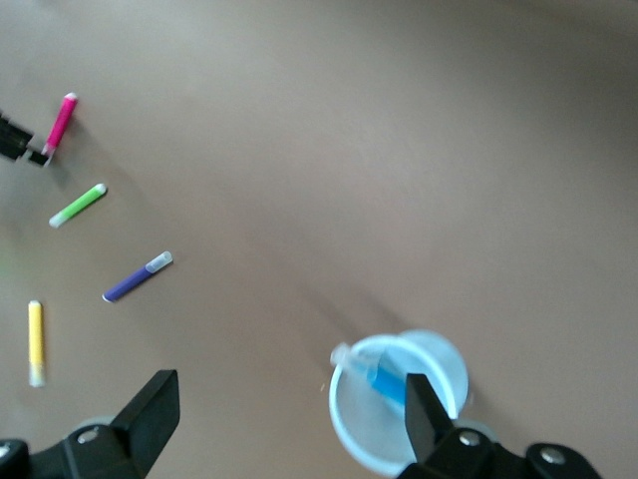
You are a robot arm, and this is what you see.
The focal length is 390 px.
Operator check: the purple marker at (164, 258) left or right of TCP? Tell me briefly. I'm going with left.
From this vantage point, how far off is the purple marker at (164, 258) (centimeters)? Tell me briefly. I'd estimate 50.1cm.
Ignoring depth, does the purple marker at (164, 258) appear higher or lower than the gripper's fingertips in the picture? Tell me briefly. The purple marker at (164, 258) is higher in the picture.
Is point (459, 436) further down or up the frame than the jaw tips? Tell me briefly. In the frame, point (459, 436) appears further down.
